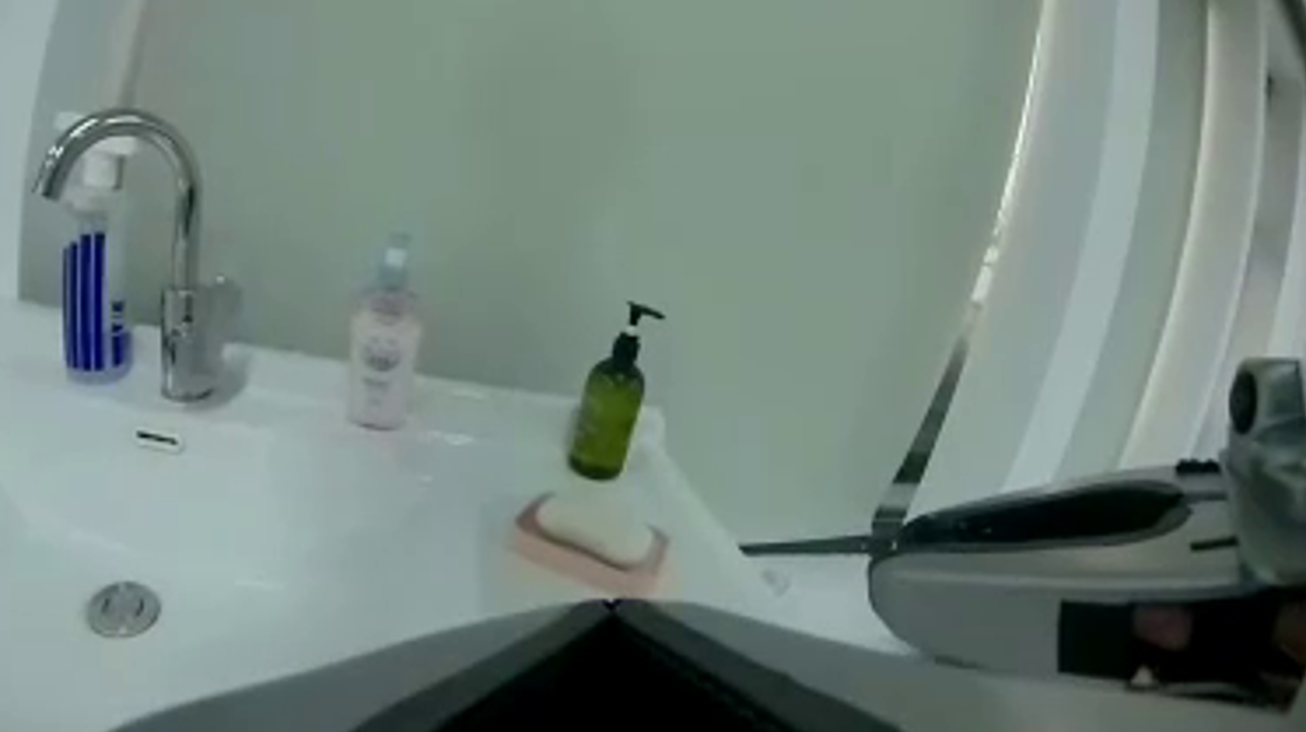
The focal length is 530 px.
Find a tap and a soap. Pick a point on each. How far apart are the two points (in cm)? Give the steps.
Tap: pixel (194, 306), depth ≈ 37.2 cm
Soap: pixel (600, 527), depth ≈ 40.8 cm
Offset in the image plane ≈ 38.0 cm
Depth offset = 40.8 - 37.2 = 3.6 cm
Distance = √(offset in the image plane² + depth offset²) = √(38.0² + 3.6²) = 38.2 cm
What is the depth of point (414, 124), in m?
0.642
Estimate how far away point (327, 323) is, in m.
0.677
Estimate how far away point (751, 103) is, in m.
0.763
